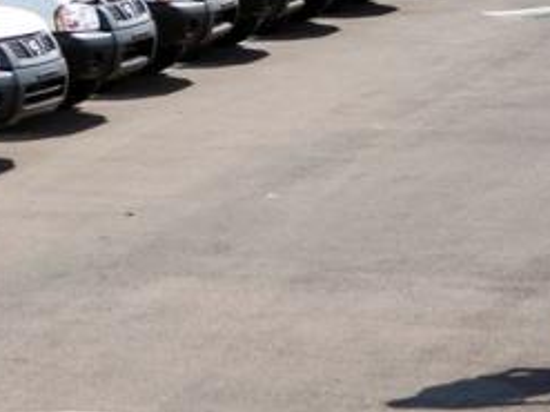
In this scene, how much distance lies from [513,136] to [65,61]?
10.5ft

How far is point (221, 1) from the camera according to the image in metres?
19.0

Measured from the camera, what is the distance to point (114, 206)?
13320 mm

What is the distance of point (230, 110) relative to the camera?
1705cm

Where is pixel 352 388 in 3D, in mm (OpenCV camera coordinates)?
(317, 745, 9257)

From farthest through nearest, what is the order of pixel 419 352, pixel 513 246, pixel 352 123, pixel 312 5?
pixel 312 5 > pixel 352 123 > pixel 513 246 > pixel 419 352

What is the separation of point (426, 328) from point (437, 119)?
6.39 m

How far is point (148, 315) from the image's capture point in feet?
34.6

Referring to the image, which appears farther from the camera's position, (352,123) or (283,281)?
(352,123)

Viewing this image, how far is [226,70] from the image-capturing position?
19.4 metres

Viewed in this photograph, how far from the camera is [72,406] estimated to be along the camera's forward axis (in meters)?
8.98

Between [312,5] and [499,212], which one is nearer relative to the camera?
[499,212]

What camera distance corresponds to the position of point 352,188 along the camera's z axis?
13801 millimetres

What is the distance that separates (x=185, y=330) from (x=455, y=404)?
1.67 meters

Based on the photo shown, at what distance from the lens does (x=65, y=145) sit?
15.6 meters

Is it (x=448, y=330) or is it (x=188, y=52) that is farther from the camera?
(x=188, y=52)

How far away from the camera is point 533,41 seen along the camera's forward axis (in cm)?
2120

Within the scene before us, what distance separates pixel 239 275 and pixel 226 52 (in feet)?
30.4

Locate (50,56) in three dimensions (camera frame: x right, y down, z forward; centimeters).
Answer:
(-152, -101, 1522)

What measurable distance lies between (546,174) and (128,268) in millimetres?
3654

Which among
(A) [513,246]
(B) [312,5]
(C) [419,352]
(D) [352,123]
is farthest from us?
(B) [312,5]

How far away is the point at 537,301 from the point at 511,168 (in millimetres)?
3743

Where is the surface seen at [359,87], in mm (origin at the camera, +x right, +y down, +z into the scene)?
(681, -950, 18199)
